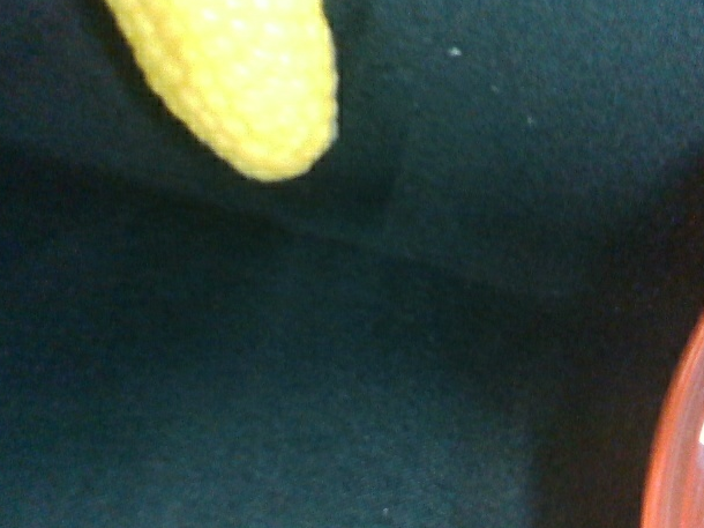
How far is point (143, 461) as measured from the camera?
5.05 inches

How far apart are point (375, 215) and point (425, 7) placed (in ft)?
0.127

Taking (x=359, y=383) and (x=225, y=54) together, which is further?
(x=359, y=383)

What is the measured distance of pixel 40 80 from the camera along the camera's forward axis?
0.129 meters

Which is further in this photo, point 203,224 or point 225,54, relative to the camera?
point 203,224

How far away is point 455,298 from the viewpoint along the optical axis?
0.416 ft

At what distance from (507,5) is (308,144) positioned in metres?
0.048

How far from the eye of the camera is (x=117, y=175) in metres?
0.129

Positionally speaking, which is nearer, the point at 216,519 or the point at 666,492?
the point at 666,492

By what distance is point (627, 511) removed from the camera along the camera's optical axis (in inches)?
4.94

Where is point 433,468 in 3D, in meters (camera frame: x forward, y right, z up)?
(0.127, 0.015, -0.037)

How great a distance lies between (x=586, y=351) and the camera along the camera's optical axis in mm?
126

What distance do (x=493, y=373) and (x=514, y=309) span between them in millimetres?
12

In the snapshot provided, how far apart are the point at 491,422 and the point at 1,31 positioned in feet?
0.374

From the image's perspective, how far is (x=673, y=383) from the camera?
4.15 inches

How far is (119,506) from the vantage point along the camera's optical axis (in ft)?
0.421

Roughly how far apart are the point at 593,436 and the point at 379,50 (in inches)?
3.12

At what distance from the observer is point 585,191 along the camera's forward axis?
4.98 inches

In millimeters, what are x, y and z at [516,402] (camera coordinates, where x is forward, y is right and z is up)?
(126, 30, -25)

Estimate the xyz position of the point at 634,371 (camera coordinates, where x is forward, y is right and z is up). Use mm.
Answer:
(126, 50, -19)
